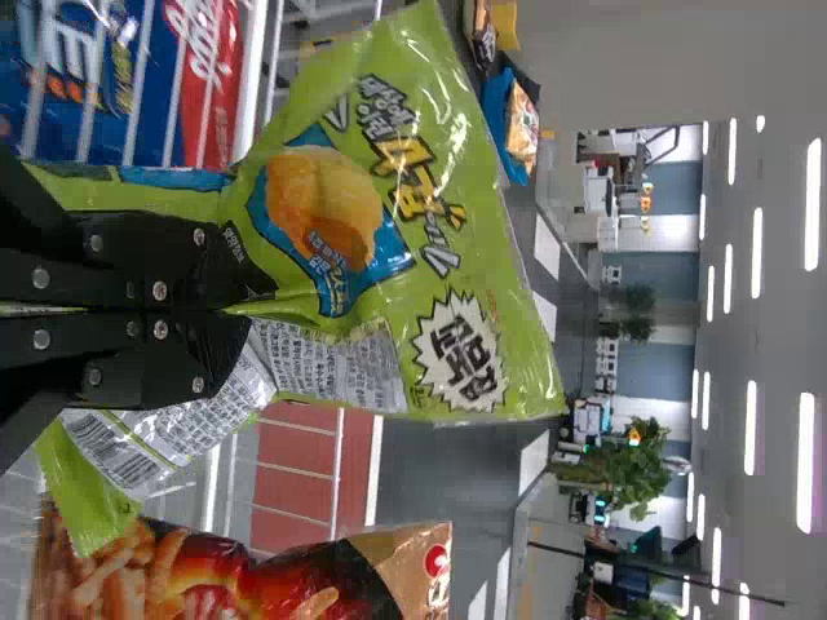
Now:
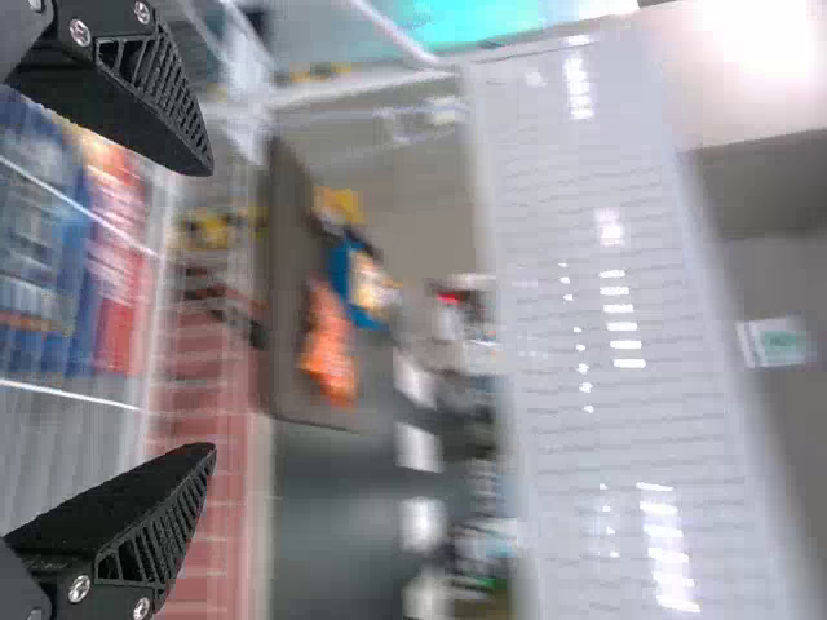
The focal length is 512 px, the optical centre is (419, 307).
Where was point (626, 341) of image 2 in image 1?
out of view
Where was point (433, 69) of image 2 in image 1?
out of view
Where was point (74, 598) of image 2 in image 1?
on the gripper
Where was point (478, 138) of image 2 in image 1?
out of view
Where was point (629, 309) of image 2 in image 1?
out of view
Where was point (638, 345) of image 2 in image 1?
out of view
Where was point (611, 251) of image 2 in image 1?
out of view
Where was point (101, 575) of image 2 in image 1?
on the gripper
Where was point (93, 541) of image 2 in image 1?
on the gripper
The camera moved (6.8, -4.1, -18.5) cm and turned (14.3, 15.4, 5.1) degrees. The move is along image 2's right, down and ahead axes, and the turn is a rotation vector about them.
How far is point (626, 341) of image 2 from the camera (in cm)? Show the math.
Same point in image 1: out of view, so can't triangulate
Depth by eye ≈ 42.3 cm
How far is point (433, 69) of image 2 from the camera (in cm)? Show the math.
Same point in image 1: out of view, so can't triangulate
Depth by eye ≈ 55.6 cm
